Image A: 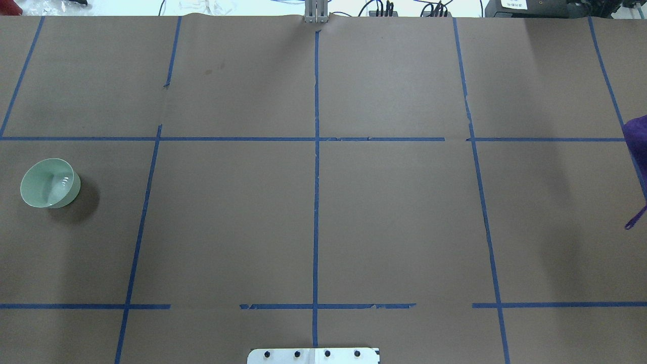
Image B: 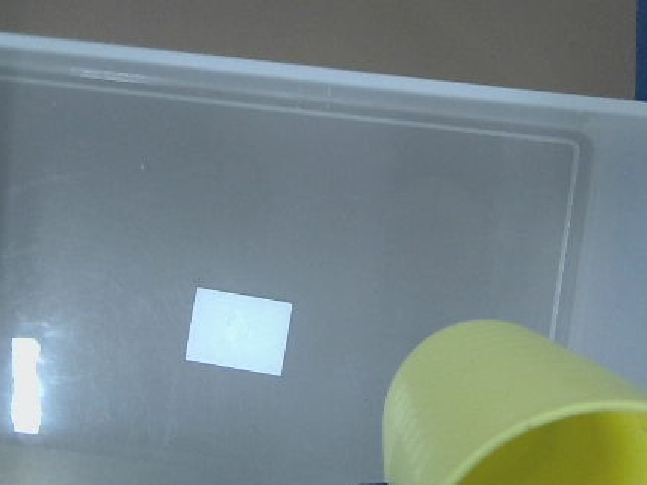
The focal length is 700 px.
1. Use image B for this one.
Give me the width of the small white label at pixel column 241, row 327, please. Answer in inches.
1.7 in
